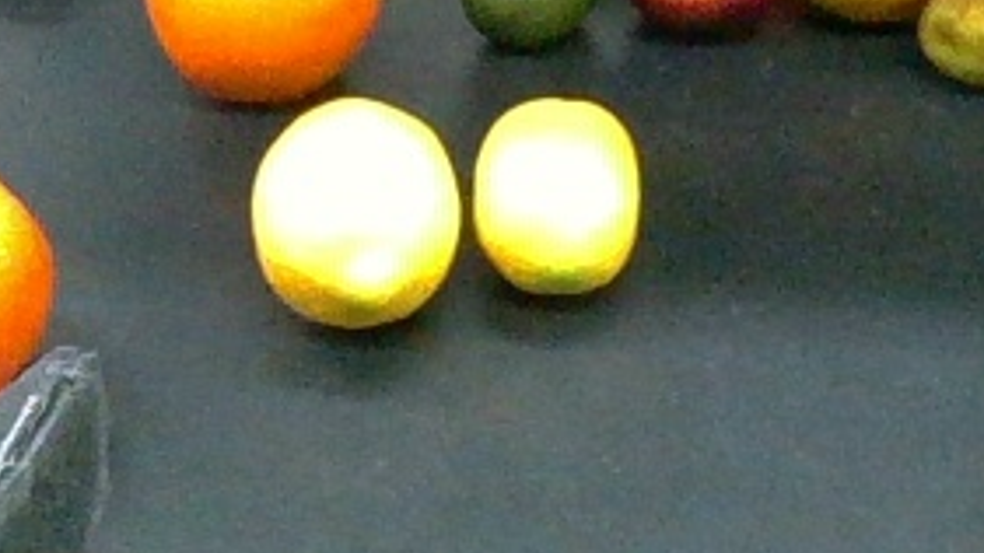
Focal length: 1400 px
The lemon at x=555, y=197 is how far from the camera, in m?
Roughly 0.472 metres from the viewpoint.
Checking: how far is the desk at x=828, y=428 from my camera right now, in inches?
Roughly 17.1 inches from the viewpoint.
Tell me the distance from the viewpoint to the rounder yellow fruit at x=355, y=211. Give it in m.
The rounder yellow fruit at x=355, y=211 sits about 0.447 metres away.
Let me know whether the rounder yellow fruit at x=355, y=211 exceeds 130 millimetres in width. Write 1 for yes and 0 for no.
0
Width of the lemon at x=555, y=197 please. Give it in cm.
Just about 5.9 centimetres.
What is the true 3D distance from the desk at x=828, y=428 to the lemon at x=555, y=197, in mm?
It comes to 116 millimetres.
